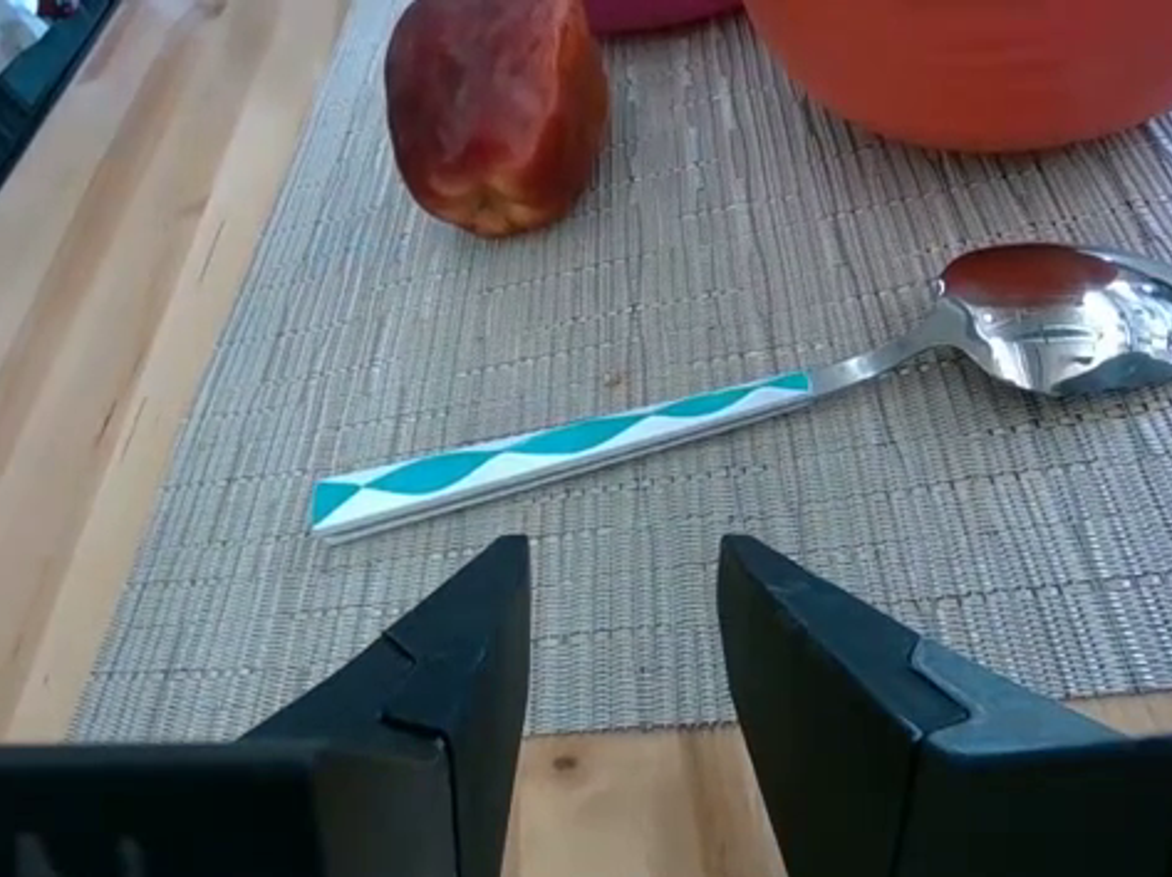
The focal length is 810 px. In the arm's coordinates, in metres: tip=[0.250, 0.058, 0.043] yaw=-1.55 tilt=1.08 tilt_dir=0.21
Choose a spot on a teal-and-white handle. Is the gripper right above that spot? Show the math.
Teal-and-white handle: pixel (571, 459)
Spot straight below the gripper: (718, 718)
Gap right in the image ~ -0.025 m
Gap up in the image ~ 0.057 m
Image right, in the arm's axes = (cos(yaw), sin(yaw)) = (cos(-1.55), sin(-1.55)) = (0.021, -1.000)
Image up, in the arm's axes = (-sin(yaw), cos(yaw)) = (1.000, 0.021)
Move = gap right * image right + gap up * image up = -0.025 * (0.021, -1.000) + 0.057 * (1.000, 0.021) = (0.056, 0.026) m
Goal = tip + move = (0.250, 0.058) + (0.056, 0.026) = (0.306, 0.084) m
Length of the move = sqrt(0.056**2 + 0.026**2) = 0.062 m
Lined up (within 0.02 m)? 0.062 >= 0.02, so no
